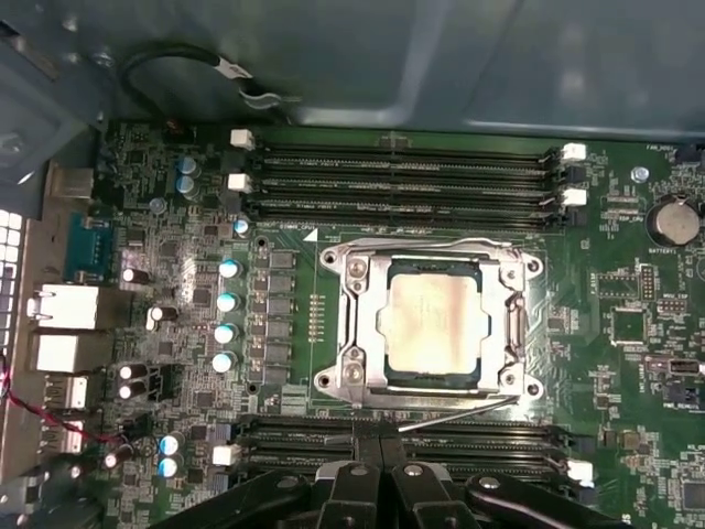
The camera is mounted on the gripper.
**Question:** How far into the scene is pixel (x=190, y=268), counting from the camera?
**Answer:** 7.9 inches

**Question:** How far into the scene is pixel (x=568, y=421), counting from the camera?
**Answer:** 7.7 inches

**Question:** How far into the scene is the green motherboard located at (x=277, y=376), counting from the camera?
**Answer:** 7.5 inches

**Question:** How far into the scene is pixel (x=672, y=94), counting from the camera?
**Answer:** 6.7 inches

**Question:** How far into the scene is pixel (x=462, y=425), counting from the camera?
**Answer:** 7.6 inches

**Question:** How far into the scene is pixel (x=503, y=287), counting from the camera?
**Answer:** 7.7 inches

